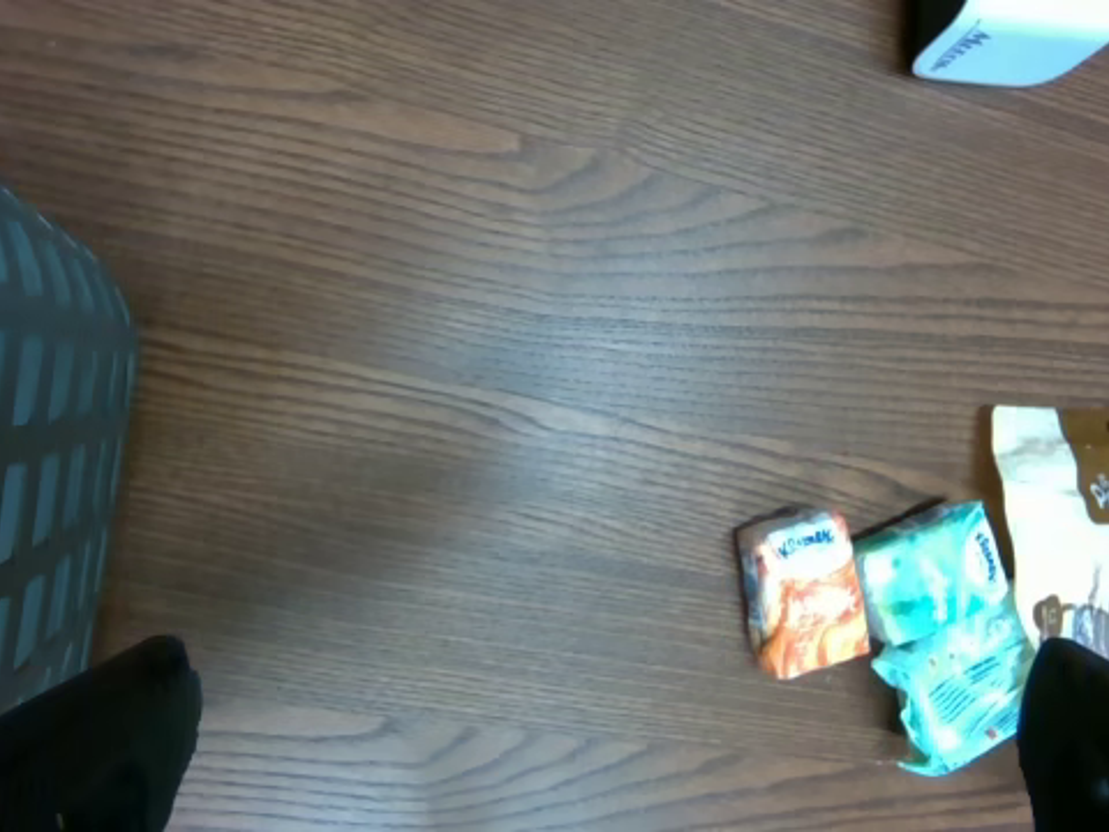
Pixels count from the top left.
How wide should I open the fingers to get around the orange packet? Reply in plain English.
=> 2.2 in
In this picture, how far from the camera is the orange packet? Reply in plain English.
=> 14.2 in, roughly.
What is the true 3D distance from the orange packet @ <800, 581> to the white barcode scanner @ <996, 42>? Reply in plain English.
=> Roughly 11.1 in in a straight line.
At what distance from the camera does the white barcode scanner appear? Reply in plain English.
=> 14.4 in or so.
